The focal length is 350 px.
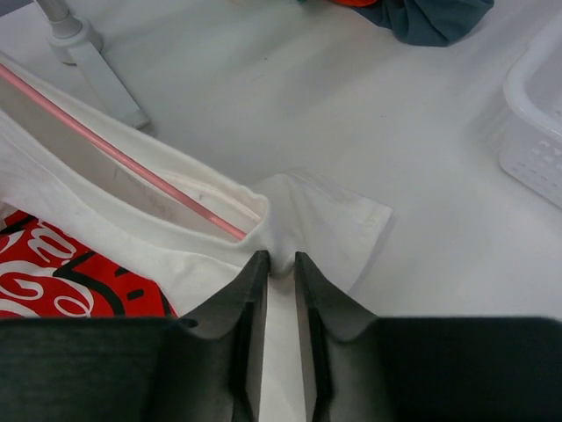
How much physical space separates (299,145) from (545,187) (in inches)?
8.94

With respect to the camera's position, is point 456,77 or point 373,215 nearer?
point 373,215

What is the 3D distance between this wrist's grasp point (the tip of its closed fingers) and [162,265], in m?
0.079

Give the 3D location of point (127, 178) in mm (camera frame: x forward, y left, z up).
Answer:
(205, 94, 21)

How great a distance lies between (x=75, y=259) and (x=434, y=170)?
328mm

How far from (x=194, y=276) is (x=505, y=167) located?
0.299 metres

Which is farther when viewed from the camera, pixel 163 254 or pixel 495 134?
pixel 495 134

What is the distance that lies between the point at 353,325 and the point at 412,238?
26.1cm

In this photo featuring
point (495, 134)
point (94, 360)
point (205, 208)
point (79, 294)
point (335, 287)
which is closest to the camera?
point (94, 360)

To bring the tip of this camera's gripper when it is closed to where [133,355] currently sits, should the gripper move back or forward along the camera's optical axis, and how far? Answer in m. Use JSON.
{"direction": "back", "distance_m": 0.112}

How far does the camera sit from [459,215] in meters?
0.317

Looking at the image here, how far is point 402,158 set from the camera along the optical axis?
34.6 centimetres

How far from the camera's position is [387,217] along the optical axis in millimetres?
321

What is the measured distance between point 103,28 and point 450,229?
497 millimetres

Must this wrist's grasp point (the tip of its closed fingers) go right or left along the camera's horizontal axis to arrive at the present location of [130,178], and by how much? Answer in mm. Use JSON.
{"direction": "left", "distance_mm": 90}

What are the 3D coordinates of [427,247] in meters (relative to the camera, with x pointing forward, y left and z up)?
(0.307, -0.128, -0.029)

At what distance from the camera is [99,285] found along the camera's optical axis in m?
0.257

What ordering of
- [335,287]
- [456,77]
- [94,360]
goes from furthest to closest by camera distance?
[456,77], [335,287], [94,360]

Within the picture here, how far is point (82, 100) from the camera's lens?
0.409m

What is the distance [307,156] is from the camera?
355 millimetres

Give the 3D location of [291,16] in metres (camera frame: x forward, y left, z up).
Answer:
(0.443, -0.010, 0.257)

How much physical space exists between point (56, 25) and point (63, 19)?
11 millimetres

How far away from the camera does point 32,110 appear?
20.1cm

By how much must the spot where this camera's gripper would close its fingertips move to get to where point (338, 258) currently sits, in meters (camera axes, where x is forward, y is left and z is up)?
(0.160, -0.050, -0.019)

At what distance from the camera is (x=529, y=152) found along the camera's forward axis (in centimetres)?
27.3

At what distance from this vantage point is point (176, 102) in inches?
15.62
